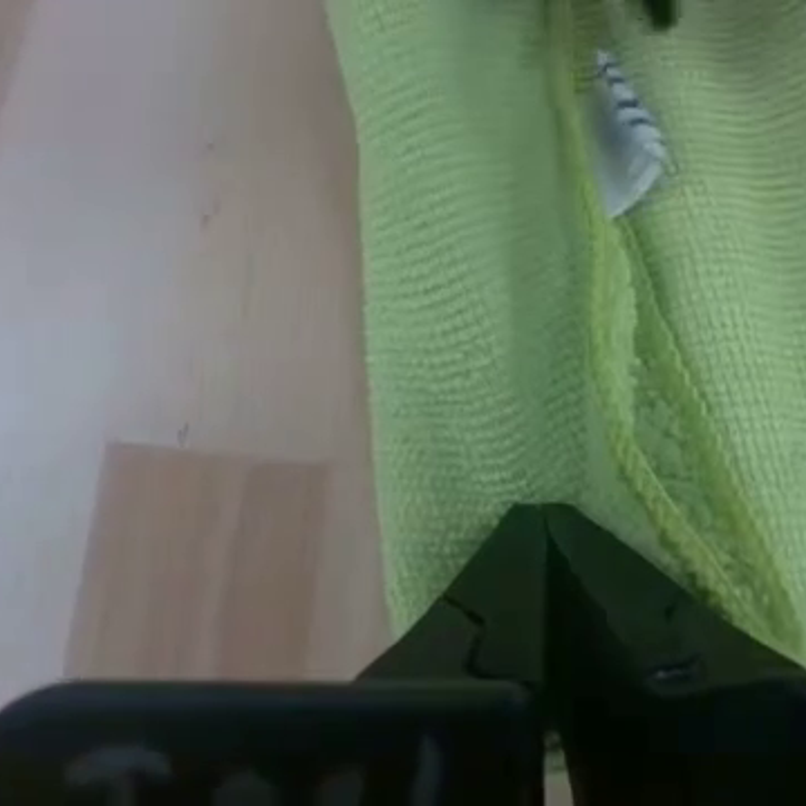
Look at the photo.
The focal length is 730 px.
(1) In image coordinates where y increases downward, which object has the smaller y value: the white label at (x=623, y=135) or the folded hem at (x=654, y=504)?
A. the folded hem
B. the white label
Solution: B
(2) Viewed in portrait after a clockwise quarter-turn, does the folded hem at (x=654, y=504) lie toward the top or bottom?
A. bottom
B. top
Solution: A
